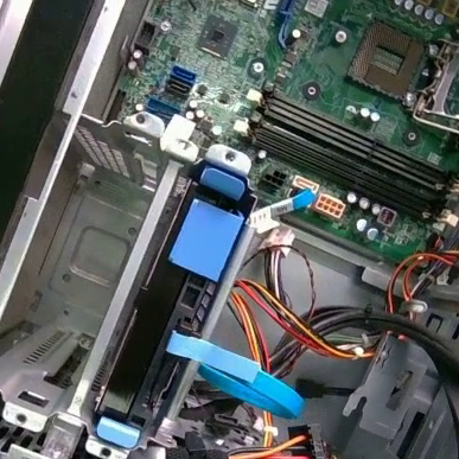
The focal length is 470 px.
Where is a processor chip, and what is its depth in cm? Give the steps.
Location: (387, 59)
Edge pixels: (374, 89), (401, 32)
Apparent span = sqrt((401 - 374)^2 + (89 - 32)^2) = 63 px
Physical span: about 4.1 cm
Depth = focal length * physical span / apparent span = 470 * 4.1 / 63 = 30.6 cm
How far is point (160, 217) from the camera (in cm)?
18.5
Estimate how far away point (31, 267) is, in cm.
28.9
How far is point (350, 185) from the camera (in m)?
0.31
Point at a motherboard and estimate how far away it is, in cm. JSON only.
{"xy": [307, 85], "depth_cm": 30.9}
